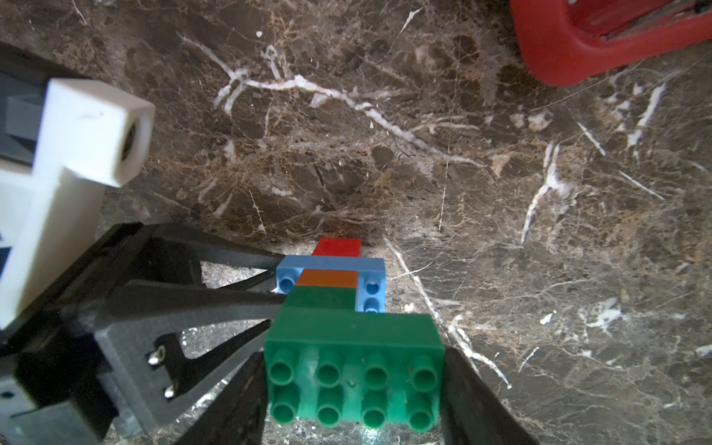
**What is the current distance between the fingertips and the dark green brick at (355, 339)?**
approximately 1.3 cm

